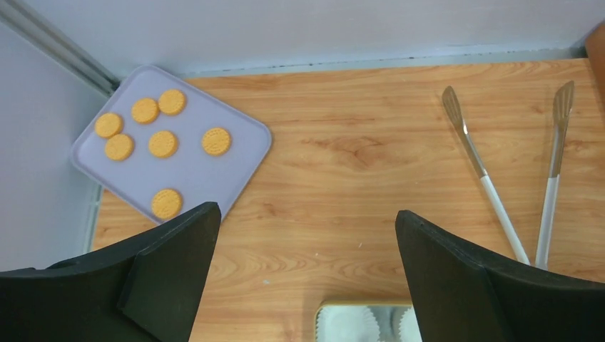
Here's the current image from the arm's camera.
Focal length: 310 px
### Measure the width of one of the cookies from the image. Use a full sentence.
A gripper closing on one of the cookies needs an opening of about 5.3 cm.

### At what distance from the camera does the cookies appear? Use a full sentence.
The cookies have a depth from the camera of 52.0 cm.

### How far into the scene is the tray, counting from the camera? Use a full sentence.
The distance between the lens and the tray is 50.0 cm.

